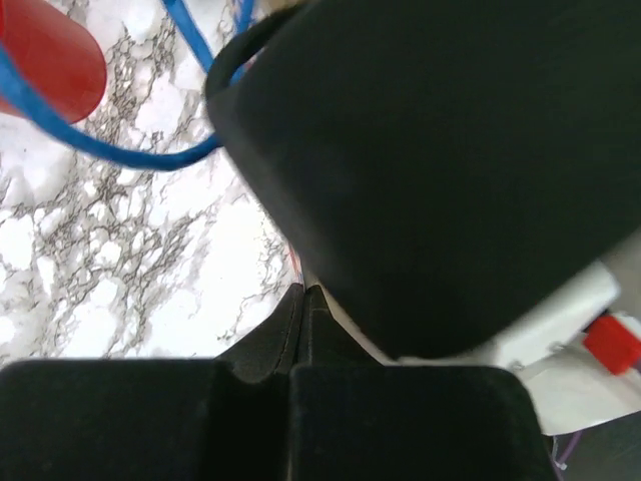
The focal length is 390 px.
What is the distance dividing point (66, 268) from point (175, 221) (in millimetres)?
128

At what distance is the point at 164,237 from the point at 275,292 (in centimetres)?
13.0

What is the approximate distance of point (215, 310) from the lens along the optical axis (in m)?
0.42

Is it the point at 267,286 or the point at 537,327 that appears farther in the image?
the point at 267,286

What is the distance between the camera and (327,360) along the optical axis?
8.0cm

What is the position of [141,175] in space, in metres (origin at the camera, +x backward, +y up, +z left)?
(-0.403, 0.072, 0.188)

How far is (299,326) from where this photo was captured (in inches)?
4.07

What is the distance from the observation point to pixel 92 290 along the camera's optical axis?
1.368 ft

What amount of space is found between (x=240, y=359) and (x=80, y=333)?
0.43 metres

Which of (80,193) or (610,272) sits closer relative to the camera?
(610,272)

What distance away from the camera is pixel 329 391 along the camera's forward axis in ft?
0.11

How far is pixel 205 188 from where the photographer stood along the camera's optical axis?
406mm

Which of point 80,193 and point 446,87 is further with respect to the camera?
point 80,193

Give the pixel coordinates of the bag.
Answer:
(293, 264)

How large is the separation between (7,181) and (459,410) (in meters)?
0.51

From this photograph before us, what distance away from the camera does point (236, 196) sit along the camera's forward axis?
1.338ft

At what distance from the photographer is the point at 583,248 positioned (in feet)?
0.14

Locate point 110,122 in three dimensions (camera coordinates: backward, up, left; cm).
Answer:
(-39.5, 12.5, 21.6)
